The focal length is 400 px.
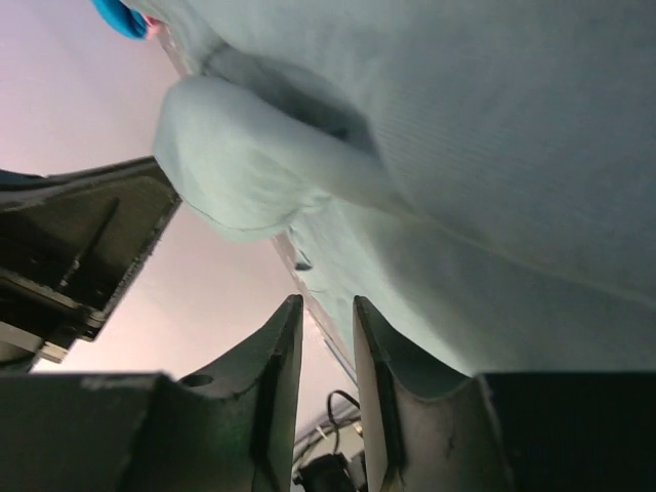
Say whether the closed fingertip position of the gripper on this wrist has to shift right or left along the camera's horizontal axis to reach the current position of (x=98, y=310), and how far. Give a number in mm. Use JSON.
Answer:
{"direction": "left", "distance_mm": 106}

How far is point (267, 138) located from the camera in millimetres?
120

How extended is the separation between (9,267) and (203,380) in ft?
0.50

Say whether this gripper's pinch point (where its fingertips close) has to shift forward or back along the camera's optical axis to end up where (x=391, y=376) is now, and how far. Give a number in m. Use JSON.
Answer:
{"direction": "back", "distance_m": 0.074}

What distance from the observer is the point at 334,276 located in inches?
10.12

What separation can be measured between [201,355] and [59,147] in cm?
39.3

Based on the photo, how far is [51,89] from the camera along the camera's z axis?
474 millimetres

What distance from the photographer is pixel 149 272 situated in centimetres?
61.0

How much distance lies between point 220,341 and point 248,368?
26.43 inches

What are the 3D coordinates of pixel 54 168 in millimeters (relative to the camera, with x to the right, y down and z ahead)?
(-354, -104, 507)

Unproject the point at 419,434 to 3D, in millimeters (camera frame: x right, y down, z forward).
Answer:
(11, 24, 52)

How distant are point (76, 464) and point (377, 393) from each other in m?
0.06

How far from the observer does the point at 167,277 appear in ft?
2.05

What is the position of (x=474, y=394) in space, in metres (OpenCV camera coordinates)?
(0.013, 0.013, 0.036)

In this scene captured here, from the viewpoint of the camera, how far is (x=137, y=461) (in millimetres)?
32

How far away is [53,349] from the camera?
6.89 inches

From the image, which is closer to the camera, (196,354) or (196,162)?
(196,162)

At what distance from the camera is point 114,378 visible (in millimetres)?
34

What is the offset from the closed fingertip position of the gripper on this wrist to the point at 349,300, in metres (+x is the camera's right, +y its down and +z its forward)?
(0.013, 0.013, 0.109)

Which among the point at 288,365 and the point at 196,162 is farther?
the point at 196,162

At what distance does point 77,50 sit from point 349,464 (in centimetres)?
61.6

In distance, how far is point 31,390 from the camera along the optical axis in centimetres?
3.3

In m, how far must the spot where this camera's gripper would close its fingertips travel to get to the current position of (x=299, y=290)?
0.58

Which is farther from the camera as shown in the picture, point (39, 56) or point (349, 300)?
point (39, 56)

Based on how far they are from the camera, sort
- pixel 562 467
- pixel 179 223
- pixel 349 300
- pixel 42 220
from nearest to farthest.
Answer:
pixel 562 467 < pixel 42 220 < pixel 349 300 < pixel 179 223

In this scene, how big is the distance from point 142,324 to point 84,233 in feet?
1.68

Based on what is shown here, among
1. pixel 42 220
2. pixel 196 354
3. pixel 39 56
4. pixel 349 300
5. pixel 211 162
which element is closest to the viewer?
pixel 211 162
